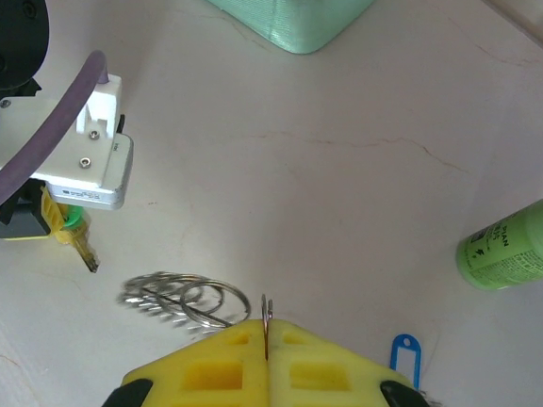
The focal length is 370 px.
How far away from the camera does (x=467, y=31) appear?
0.444 metres

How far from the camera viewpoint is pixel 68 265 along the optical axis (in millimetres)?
283

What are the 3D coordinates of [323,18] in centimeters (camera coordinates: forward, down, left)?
(36.1, -18.0, -5.1)

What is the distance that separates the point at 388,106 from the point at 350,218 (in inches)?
5.34

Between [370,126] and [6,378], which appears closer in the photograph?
[6,378]

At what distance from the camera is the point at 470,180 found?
0.360 meters

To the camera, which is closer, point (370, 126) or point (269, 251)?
point (269, 251)

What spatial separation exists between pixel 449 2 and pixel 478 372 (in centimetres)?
42.2

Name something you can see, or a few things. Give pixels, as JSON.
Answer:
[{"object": "keyring", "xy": [183, 298]}]

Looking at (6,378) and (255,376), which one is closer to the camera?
(255,376)

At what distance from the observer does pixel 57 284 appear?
277mm

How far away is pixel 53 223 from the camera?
0.259 metres

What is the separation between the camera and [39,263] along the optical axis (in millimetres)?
281

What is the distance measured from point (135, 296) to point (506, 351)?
0.978ft

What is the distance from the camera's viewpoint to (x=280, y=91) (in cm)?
37.5

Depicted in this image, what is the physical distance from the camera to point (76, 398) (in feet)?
0.817

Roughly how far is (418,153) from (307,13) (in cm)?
17.1

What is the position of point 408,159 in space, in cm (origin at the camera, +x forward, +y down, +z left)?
(36.1, -4.2, -13.2)
